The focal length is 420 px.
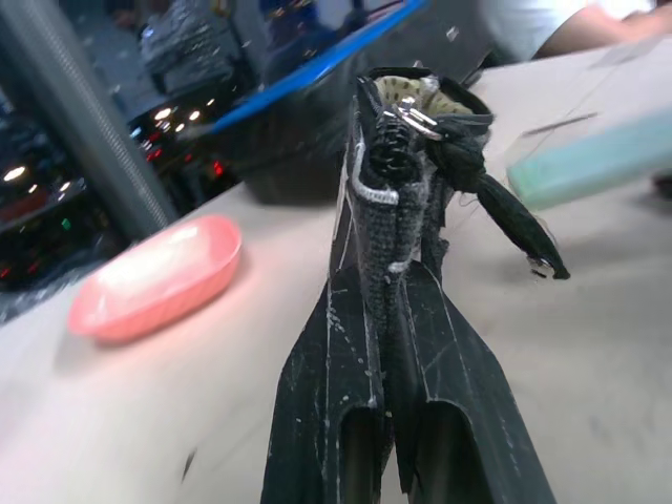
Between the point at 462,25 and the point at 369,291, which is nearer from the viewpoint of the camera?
the point at 369,291

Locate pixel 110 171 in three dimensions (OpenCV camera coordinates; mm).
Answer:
(-411, -150, 749)

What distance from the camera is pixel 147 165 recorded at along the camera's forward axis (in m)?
0.77

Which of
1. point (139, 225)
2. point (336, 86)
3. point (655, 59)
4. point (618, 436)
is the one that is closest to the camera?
point (618, 436)

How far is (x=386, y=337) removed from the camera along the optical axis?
0.07m

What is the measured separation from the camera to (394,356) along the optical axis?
0.220 feet

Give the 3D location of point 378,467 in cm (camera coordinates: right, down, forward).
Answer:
(0.6, 3.2, 6.1)

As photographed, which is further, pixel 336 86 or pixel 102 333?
pixel 336 86

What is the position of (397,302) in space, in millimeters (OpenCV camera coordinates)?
(10, 8, 71)

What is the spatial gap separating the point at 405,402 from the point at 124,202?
0.83m

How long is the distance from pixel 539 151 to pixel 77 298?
405 mm

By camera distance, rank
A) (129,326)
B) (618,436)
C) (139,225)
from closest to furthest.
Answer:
(618,436) → (129,326) → (139,225)

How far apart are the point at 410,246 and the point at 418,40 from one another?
44.2 centimetres

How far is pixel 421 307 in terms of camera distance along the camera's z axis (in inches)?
2.75

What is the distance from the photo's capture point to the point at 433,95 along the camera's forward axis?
110mm

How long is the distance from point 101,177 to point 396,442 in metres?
0.84

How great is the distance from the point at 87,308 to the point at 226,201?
29.6 cm

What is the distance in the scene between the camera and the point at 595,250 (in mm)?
222

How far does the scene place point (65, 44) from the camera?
2.165ft

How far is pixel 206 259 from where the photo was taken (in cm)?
39.1

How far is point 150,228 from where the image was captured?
2.611ft

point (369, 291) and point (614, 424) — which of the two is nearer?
point (369, 291)

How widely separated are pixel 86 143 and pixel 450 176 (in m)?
0.81
